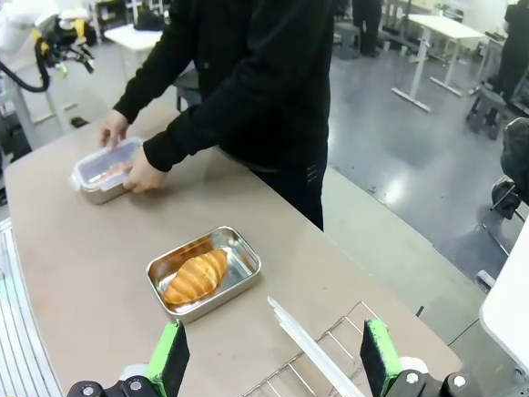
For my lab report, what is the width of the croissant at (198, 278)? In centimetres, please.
7.1 cm
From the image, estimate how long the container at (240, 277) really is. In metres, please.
0.195 m
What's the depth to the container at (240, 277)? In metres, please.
0.612 m
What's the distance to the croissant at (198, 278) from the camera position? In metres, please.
0.564 m
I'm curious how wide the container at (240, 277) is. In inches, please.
5.0 in
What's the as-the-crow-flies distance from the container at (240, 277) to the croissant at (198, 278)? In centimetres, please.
8.6 cm
